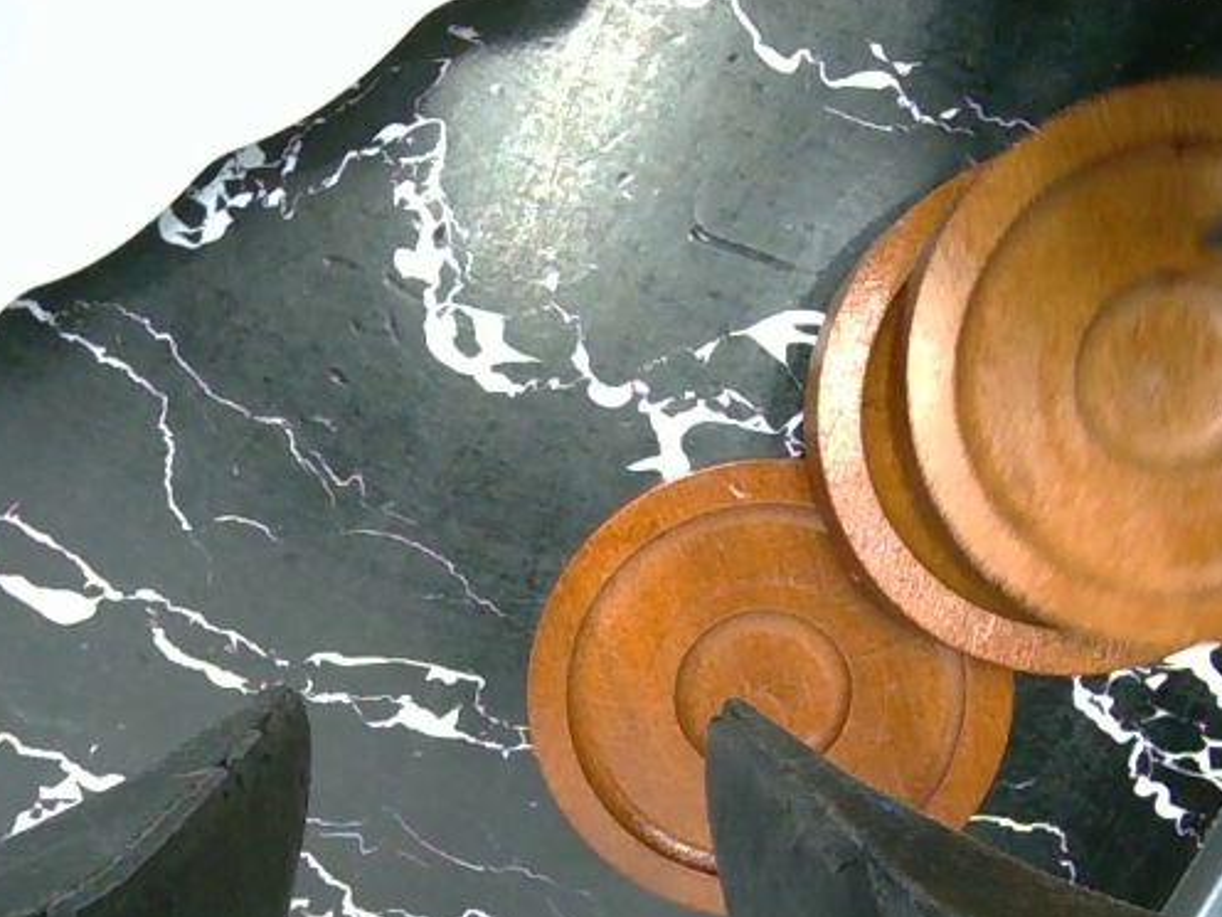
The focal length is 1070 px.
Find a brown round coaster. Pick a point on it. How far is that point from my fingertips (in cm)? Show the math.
Where the fingertips would meet: at (503, 714), depth ≈ 14.9 cm
Brown round coaster: at (1188, 405), depth ≈ 21.1 cm
Ahead = object depth − fingertip depth = 21.1 − 14.9 = 6.2 cm
Right of the fingertips ≈ 13.6 cm
Down from the fingertips ≈ -5.4 cm
Straight-line distance = √(ahead² + right² + down²) = √(6.2² + 13.6² + (-5.4)²) = 15.9 cm
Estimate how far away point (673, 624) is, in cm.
24.6
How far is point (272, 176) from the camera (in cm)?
24.4
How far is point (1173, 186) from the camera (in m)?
0.206
